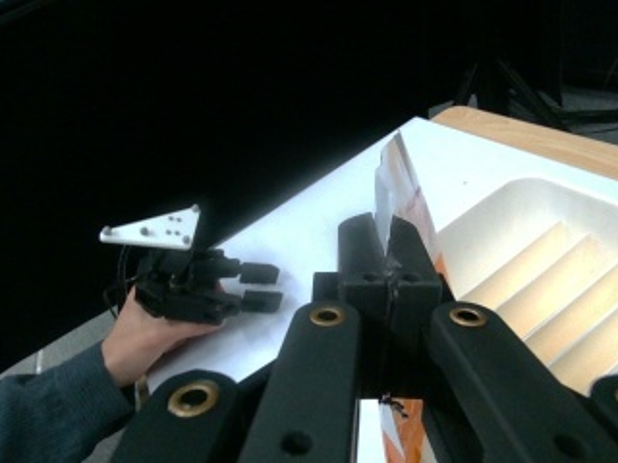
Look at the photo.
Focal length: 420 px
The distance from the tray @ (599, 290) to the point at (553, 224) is 6.4 cm.
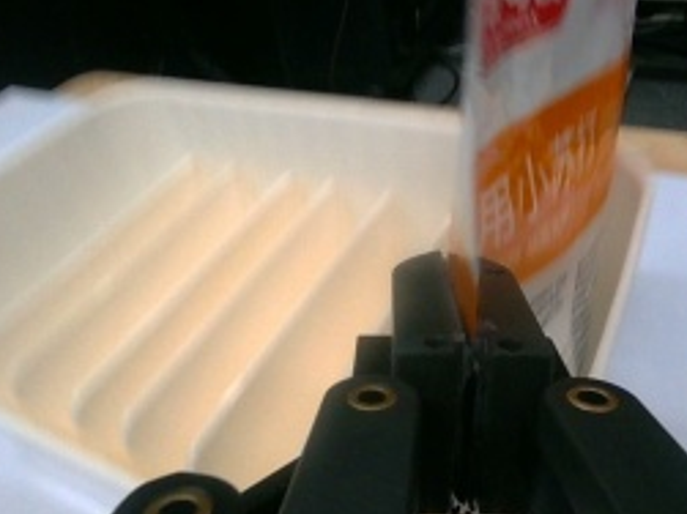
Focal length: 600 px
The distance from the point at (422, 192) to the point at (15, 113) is 43.7 cm.
